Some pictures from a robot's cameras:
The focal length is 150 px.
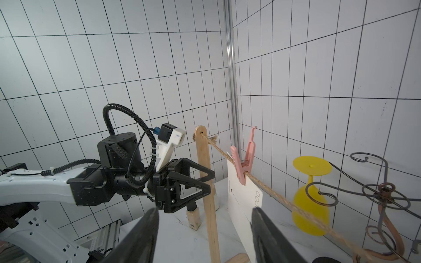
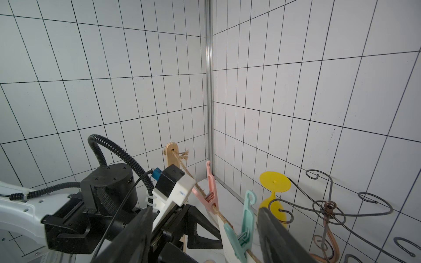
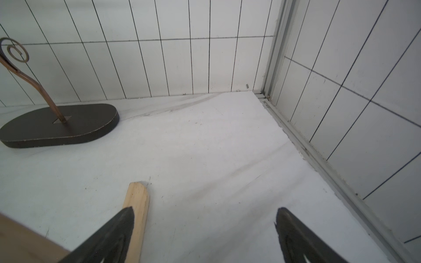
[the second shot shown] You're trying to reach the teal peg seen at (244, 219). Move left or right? Right.
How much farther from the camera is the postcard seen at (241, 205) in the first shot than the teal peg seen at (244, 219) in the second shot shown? 0.082 metres.
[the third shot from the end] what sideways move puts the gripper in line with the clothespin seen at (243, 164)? Right: 0.053 metres.
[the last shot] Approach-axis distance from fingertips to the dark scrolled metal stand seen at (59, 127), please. 0.204 metres.
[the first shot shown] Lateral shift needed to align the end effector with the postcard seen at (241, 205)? Right: 0.060 metres.
